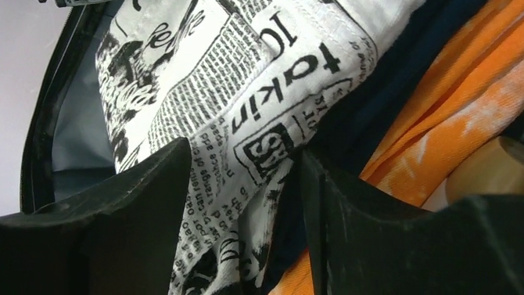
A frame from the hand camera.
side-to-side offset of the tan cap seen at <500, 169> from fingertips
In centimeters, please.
Right: 8.7 cm
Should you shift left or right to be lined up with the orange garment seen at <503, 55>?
Right
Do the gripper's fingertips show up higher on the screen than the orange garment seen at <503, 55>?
No
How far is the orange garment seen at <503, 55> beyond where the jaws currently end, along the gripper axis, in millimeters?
12 mm
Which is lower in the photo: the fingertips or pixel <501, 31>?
The fingertips
